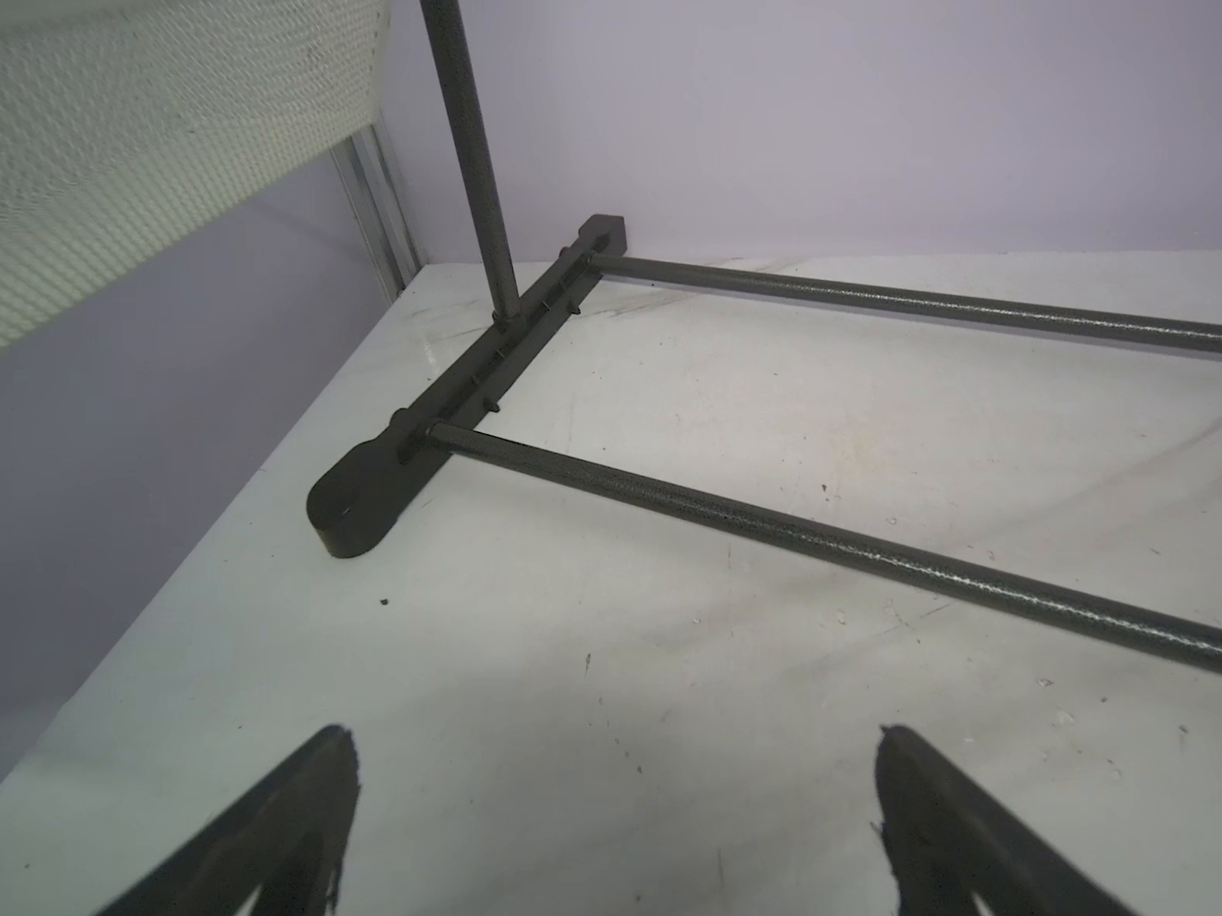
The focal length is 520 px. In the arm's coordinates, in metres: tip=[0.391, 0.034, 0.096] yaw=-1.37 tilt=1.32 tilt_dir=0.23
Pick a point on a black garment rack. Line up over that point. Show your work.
Black garment rack: pixel (363, 500)
Spot straight below the gripper: (649, 871)
Offset right in the picture ≈ -0.119 m
Offset up in the picture ≈ 0.125 m
Picture right, in the arm's axes = (cos(yaw), sin(yaw)) = (cos(-1.37), sin(-1.37)) = (0.199, -0.980)
Picture up, in the arm's axes = (-sin(yaw), cos(yaw)) = (0.980, 0.199)
Move = offset right × picture right + offset up × picture up = -0.119 × (0.199, -0.980) + 0.125 × (0.980, 0.199) = (0.099, 0.141) m
New position = tip + move = (0.391, 0.034) + (0.099, 0.141) = (0.490, 0.175) m
Distance to move = √(0.099² + 0.141²) = 0.172 m
Lined up to begin with (within 0.02 m)? 0.172 ≥ 0.02, so no
